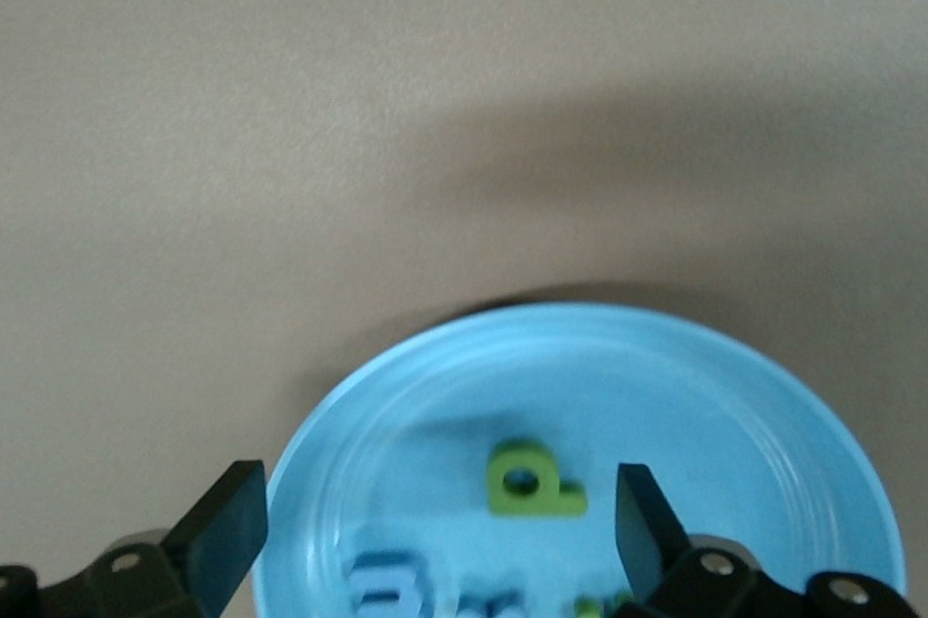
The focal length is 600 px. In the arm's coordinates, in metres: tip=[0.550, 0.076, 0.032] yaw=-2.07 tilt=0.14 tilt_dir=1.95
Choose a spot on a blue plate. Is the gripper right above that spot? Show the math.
Blue plate: at (719, 388)
Where the gripper would land: (456, 437)
Offset right in the image ~ 0.082 m
Offset up in the image ~ 0.021 m
Image right, in the arm's axes = (cos(yaw), sin(yaw)) = (cos(-2.07), sin(-2.07)) = (-0.479, -0.878)
Image up, in the arm's axes = (-sin(yaw), cos(yaw)) = (0.878, -0.479)
Move = offset right * image right + offset up * image up = 0.082 * (-0.479, -0.878) + 0.021 * (0.878, -0.479) = (-0.021, -0.082) m
Target = tip + move = (0.550, 0.076) + (-0.021, -0.082) = (0.529, -0.006) m
Distance to move = sqrt((-0.021)**2 + (-0.082)**2) = 0.085 m
Lined up (within 0.02 m)? 0.085 >= 0.02, so no
